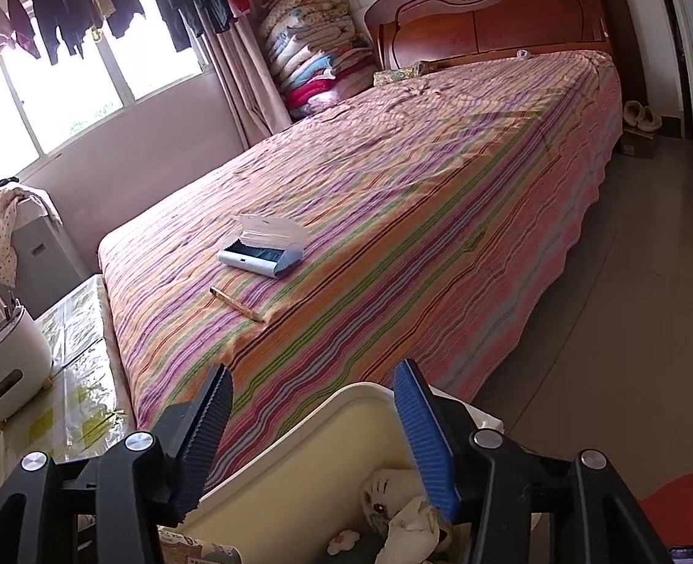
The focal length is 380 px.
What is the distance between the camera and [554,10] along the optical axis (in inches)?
48.99

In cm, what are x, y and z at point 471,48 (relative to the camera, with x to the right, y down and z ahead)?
(71.5, -126.6, 169.5)

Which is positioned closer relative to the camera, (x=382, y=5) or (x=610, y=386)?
(x=610, y=386)

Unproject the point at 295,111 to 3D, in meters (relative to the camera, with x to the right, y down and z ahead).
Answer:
(-0.377, -1.321, 2.682)

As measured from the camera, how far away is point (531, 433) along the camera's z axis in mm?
615

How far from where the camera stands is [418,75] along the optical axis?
6.025 feet

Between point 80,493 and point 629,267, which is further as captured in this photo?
point 629,267

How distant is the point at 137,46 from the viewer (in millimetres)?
2134

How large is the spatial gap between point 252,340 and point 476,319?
0.378 meters

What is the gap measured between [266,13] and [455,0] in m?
1.533

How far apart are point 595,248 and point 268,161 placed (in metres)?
1.068

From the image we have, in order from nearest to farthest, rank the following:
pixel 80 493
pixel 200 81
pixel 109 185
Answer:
pixel 80 493, pixel 109 185, pixel 200 81

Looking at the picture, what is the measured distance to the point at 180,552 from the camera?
12.5 centimetres

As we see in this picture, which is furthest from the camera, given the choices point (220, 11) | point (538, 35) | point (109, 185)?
point (109, 185)

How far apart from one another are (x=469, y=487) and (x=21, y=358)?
640 millimetres

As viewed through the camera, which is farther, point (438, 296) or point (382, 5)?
point (382, 5)

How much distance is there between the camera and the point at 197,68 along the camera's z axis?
249.3 centimetres

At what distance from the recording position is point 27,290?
1575mm

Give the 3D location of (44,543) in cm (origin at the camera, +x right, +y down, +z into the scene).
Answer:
(-5.6, 5.1, 4.0)

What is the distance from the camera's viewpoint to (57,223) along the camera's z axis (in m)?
1.739

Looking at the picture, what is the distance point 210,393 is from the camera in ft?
0.339

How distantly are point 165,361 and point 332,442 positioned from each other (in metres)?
0.253

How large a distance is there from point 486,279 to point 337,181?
13.01 inches
